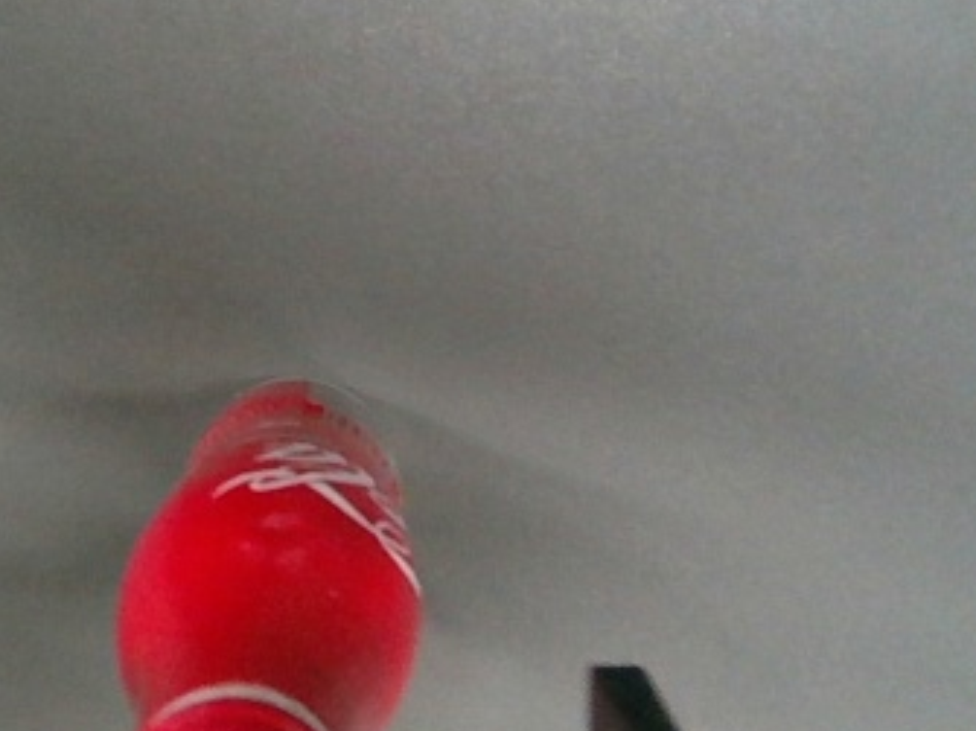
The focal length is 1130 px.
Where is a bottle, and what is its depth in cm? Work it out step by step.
Pixel: (272, 613)
Edge pixels: (120, 655), (380, 730)
Apparent span = √((380 − 120)² + (730 − 655)²) = 271 px
Physical span ≈ 4.1 cm
Depth = focal length × physical span / apparent span = 1130 × 4.1 / 271 = 17.1 cm
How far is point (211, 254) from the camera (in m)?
0.29
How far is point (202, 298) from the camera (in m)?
0.29
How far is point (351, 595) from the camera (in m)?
0.17
